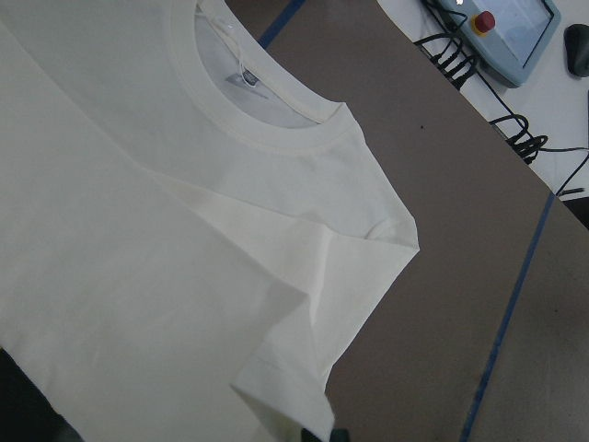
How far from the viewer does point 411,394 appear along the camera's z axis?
416mm

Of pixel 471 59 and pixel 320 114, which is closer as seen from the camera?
pixel 320 114

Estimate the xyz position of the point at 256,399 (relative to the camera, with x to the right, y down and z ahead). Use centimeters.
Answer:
(-1.6, 7.1, 17.3)

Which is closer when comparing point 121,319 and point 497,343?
point 121,319

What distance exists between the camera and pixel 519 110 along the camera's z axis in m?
0.709

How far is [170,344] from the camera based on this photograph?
303 millimetres

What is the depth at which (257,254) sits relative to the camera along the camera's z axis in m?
0.362

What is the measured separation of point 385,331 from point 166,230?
0.742 ft

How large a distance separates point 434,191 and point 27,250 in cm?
38.2

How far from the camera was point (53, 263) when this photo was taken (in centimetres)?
29.1

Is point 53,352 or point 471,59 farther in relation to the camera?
point 471,59

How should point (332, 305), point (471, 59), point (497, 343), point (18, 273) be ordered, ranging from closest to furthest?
point (18, 273), point (332, 305), point (497, 343), point (471, 59)

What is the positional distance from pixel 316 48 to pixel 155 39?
15.5 centimetres

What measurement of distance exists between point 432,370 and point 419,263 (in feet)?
0.353

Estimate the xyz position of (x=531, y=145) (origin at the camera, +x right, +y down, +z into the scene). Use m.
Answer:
(0.343, -0.112, 0.619)

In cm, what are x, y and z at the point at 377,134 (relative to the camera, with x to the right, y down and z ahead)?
(8.5, -9.1, 44.1)

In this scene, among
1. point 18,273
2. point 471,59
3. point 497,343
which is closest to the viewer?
point 18,273

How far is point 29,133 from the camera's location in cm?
29.6

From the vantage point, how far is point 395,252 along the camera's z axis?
16.96 inches

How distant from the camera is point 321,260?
391 millimetres

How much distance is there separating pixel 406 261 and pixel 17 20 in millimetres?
386

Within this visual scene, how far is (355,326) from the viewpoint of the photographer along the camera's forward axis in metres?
0.398

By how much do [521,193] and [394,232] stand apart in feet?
0.697
